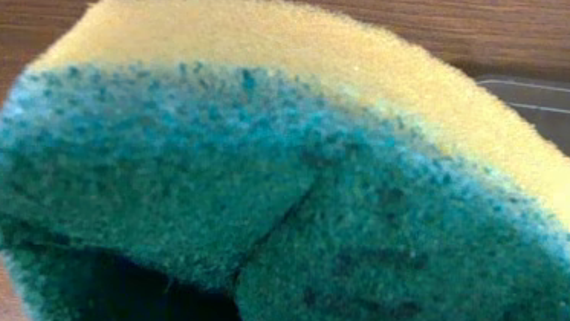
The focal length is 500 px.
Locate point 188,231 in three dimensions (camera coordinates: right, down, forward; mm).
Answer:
(-12, 9, 64)

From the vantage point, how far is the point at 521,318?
0.202ft

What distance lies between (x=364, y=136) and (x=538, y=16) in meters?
0.351

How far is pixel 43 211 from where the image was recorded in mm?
57

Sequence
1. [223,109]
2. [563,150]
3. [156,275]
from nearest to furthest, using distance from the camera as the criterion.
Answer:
[223,109], [156,275], [563,150]

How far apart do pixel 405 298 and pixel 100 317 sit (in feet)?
0.140

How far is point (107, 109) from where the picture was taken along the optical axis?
50 mm

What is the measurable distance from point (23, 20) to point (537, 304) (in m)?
0.408

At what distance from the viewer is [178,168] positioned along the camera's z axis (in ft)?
0.179

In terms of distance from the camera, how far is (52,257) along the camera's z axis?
0.207ft

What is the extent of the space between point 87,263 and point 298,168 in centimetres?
3.2

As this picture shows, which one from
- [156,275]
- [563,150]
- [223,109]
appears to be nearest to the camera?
[223,109]

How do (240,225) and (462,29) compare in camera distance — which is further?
(462,29)

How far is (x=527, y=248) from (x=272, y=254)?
0.031 metres

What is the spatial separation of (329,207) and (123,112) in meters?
0.025

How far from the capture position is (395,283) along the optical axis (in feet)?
0.200

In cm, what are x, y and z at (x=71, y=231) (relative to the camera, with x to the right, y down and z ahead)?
(-2.6, 0.9, 6.0)

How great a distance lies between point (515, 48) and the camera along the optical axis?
34.2 cm

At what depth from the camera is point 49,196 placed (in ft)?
0.181

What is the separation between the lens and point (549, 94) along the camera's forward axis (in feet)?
1.081

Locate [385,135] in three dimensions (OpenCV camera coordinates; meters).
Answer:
(0.010, -0.003, 0.051)

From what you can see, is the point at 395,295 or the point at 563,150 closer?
the point at 395,295

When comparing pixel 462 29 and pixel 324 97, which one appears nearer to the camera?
pixel 324 97
